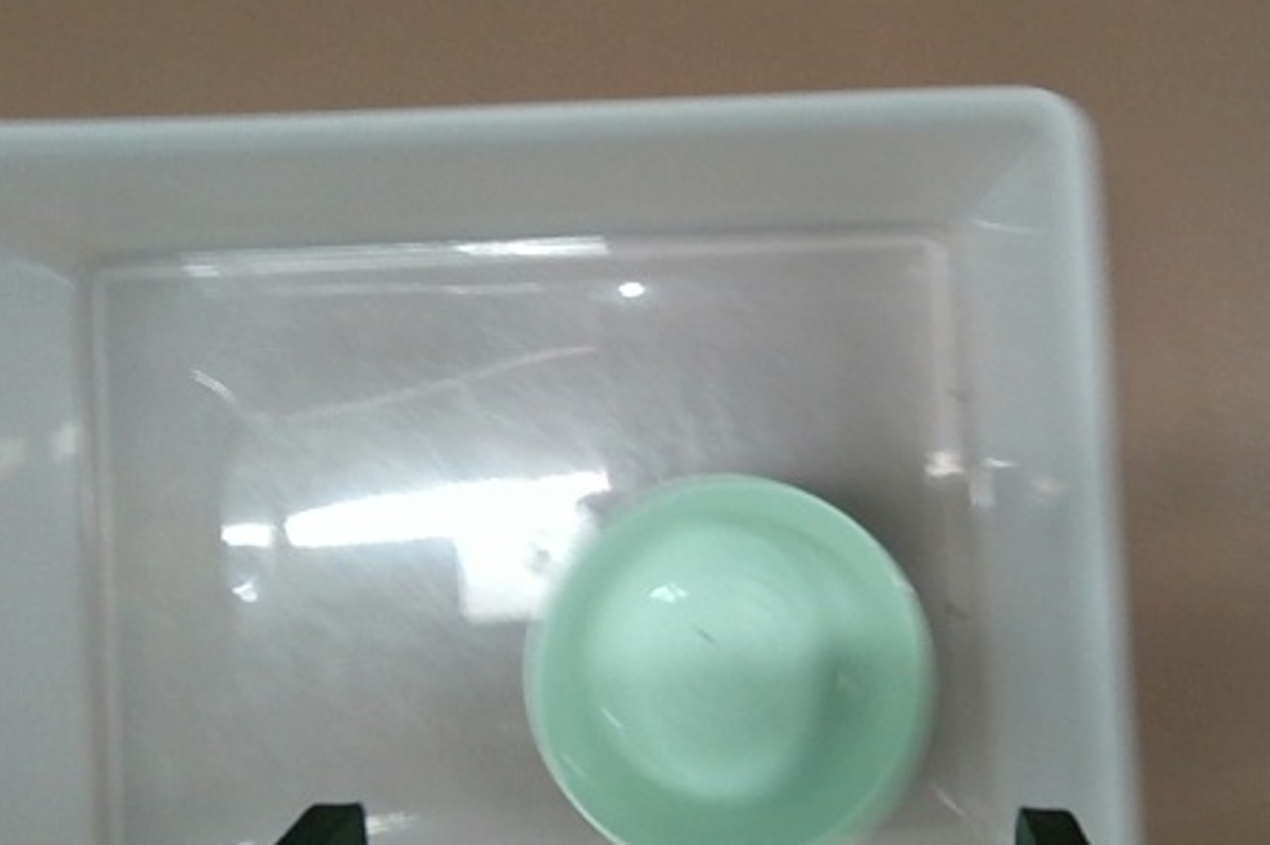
How wide should I open the fingers to get around the bowl? A rough figure will do. -> 5 inches
